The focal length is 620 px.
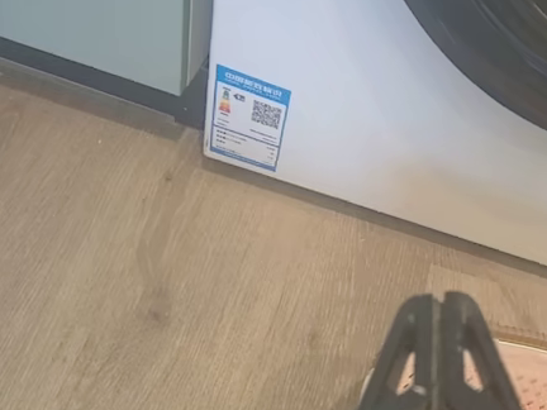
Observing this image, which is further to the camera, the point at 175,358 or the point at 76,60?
the point at 76,60

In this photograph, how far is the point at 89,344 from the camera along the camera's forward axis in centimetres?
57.3

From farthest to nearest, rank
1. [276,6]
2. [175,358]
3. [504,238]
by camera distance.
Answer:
[504,238] → [175,358] → [276,6]

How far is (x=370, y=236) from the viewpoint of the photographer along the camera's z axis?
67.9cm

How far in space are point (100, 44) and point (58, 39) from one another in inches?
1.58

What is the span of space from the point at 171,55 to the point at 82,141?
0.164 metres

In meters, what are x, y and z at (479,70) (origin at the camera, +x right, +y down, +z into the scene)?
(0.151, -0.103, 0.450)

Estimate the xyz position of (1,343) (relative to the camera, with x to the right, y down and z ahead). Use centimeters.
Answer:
(-21.1, 11.2, 56.9)

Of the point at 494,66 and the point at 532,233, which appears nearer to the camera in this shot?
the point at 494,66

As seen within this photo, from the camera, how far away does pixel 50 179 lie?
2.233 ft

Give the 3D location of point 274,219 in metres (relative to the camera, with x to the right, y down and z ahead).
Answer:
(0.003, 0.015, 0.680)

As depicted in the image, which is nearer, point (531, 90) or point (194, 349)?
point (531, 90)

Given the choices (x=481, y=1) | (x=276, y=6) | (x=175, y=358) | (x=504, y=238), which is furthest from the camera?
(x=504, y=238)

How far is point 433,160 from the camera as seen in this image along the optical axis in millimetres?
582

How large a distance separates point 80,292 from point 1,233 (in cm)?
9.3

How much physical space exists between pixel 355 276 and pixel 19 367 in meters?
0.296

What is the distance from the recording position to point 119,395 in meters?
0.544

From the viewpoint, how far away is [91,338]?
0.576 metres

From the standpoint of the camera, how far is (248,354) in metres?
0.577

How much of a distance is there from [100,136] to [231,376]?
12.02 inches

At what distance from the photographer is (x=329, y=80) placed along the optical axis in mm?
553

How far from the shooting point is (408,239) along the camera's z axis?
68.1 cm

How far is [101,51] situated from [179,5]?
0.346 feet
